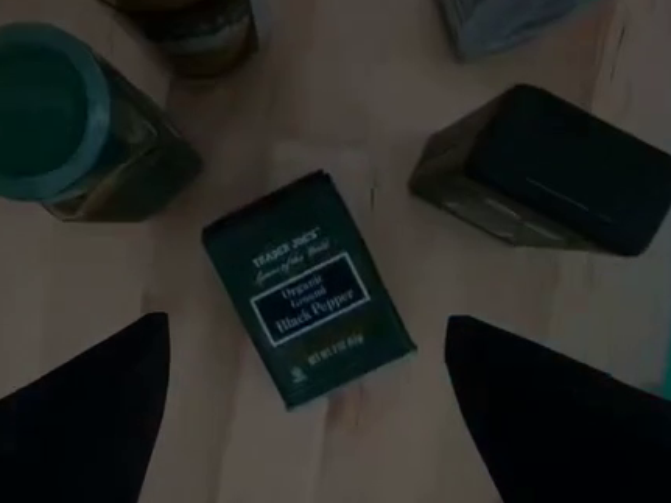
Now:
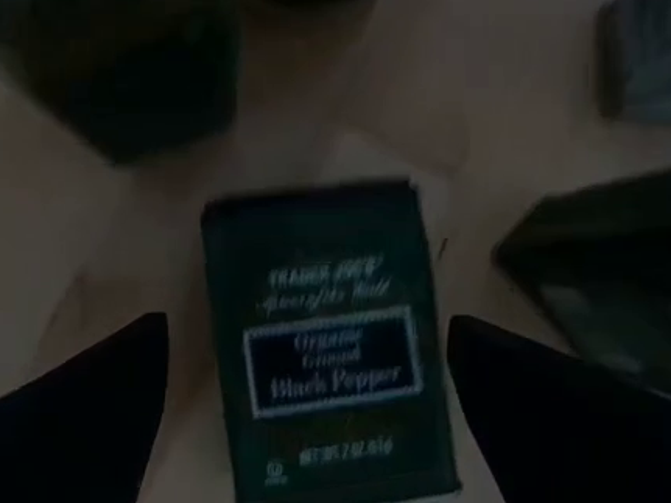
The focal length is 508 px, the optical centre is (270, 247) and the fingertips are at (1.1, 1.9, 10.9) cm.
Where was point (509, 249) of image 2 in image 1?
[415, 181]
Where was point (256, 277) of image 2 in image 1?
[246, 266]
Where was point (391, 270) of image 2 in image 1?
[327, 233]
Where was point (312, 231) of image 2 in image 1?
[269, 226]
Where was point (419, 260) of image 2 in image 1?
[344, 220]
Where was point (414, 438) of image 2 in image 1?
[375, 327]
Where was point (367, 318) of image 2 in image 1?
[321, 266]
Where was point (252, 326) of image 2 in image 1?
[254, 295]
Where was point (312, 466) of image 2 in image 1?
[318, 364]
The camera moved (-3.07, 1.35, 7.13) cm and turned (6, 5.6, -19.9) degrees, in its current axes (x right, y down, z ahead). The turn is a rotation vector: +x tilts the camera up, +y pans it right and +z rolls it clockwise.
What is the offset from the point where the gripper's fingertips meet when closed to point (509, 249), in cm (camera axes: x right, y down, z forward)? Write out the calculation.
In image 1: (415, 181)
Lens distortion: small
With the camera's turn undone = (415, 181) rotated by (-6, -5.6, 19.9) degrees = (367, 278)
Shift in x = 367 - 509 = -142 px
Pixels from centre = 367 - 270 = 97 px
Depth = (focal length * move right - pixels from centre * move ahead) / shift = (508 * (-3.07) - 97 * 7.13) / (-142) = (-1559.56 - 691.61) / (-142) = -2251.17 / (-142) = 15.9 cm
Right of the camera = (x - centre x) * depth / focal length = (509 - 270) * 15.9 / 508 = 7.5 cm
Down from the camera = (y - centre y) * depth / focal length = (249 - 247) * 15.9 / 508 = 0.1 cm
From the fingertips = (right, down, depth) - fingertips = (7.5, 0.1, 15.9) - (1.1, 1.9, 10.9) = (6.4, -1.8, 5.0) cm
Between the fingers? no
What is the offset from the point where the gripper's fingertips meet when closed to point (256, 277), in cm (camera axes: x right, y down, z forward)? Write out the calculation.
In image 1: (246, 266)
Lens distortion: small
With the camera's turn undone = (246, 266) rotated by (-6, -5.6, 19.9) degrees = (182, 301)
Shift in x = 182 - 256 = -74 px
Pixels from centre = 182 - 270 = -88 px
Depth = (focal length * move right - pixels from centre * move ahead) / shift = (508 * (-3.07) - (-88) * 7.13) / (-74) = (-1559.56 - (-627.44)) / (-74) = -932.12 / (-74) = 12.6 cm
Right of the camera = (x - centre x) * depth / focal length = (256 - 270) * 12.6 / 508 = -0.3 cm
Down from the camera = (y - centre y) * depth / focal length = (277 - 247) * 12.6 / 508 = 0.7 cm
From the fingertips = (right, down, depth) - fingertips = (-0.3, 0.7, 12.6) - (1.1, 1.9, 10.9) = (-1.4, -1.2, 1.7) cm
Between the fingers? no
